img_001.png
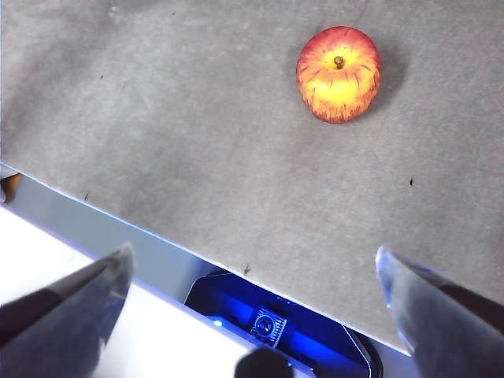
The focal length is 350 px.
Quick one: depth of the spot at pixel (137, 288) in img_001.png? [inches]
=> 14.3
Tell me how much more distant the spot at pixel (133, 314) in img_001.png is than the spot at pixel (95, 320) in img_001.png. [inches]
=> 9.9
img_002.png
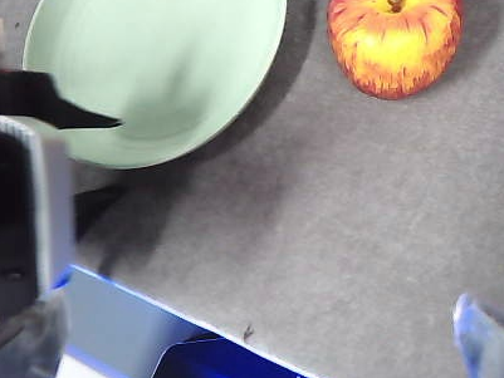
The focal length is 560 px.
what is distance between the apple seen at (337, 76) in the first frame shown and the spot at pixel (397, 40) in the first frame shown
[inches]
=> 4.2
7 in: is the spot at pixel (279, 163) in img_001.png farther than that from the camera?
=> yes
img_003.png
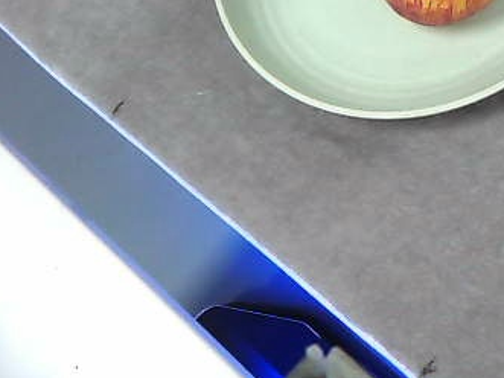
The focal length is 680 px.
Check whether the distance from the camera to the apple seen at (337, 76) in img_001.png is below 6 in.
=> no
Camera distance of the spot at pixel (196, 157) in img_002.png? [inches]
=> 14.8
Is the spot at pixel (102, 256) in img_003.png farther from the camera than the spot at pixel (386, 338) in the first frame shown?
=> yes
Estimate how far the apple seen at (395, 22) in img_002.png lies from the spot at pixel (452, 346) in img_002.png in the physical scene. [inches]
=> 6.5
